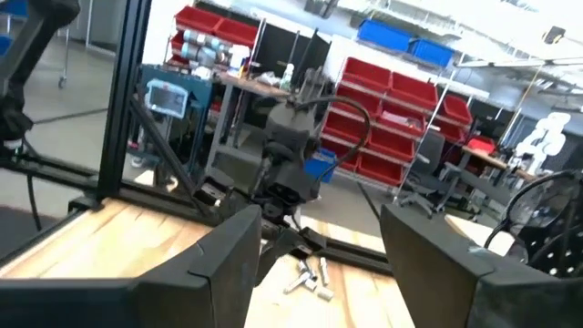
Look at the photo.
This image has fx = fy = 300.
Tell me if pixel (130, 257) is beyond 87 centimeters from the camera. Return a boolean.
false
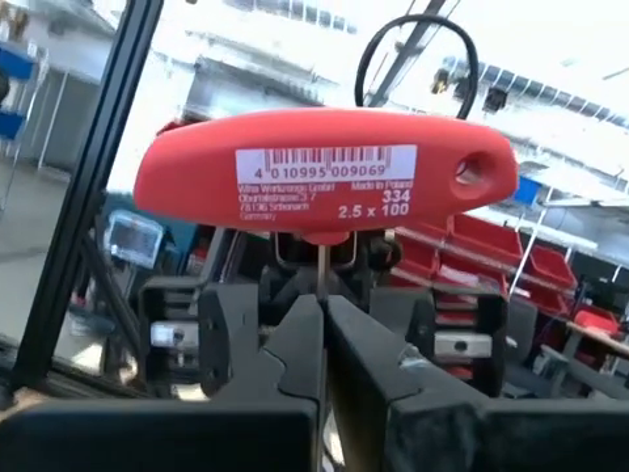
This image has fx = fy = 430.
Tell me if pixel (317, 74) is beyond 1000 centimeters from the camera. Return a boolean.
false
